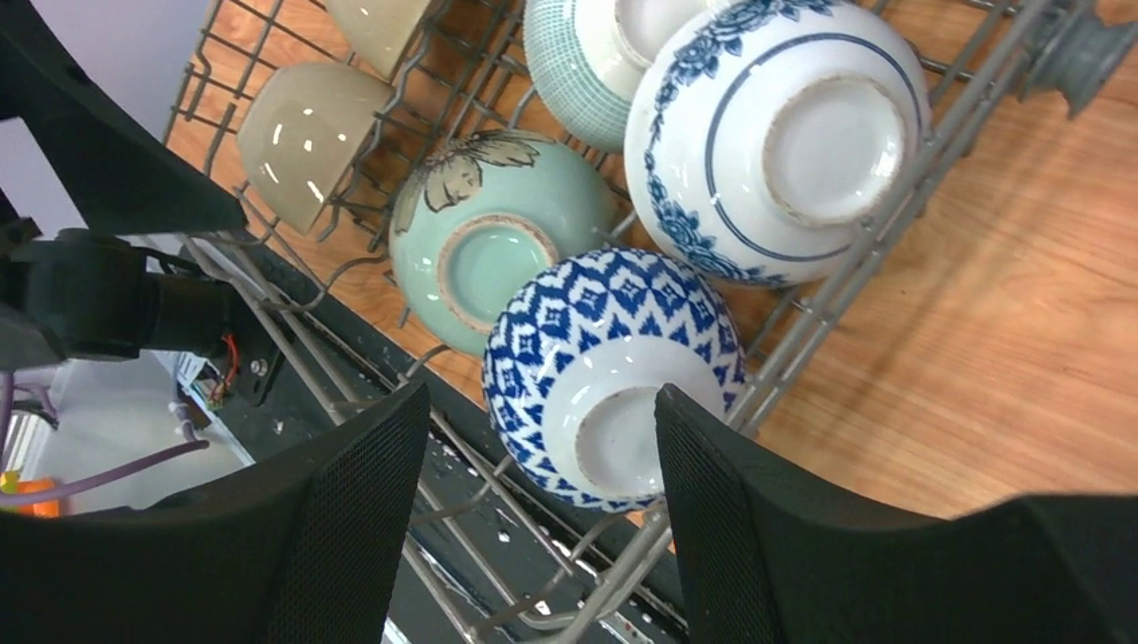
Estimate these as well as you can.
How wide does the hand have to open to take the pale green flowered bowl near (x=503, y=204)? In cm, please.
10.3 centimetres
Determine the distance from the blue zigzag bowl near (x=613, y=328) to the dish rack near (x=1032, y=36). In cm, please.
14.7 centimetres
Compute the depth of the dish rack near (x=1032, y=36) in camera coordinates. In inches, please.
6.2 inches
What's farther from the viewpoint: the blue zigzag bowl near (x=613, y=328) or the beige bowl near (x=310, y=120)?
The beige bowl
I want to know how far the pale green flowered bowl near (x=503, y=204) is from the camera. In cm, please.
24.2 centimetres
